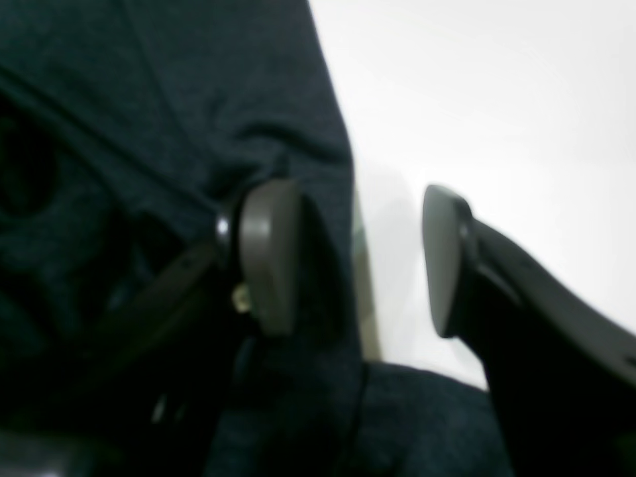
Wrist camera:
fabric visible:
yes
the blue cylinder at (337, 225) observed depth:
not in frame
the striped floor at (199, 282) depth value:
not visible
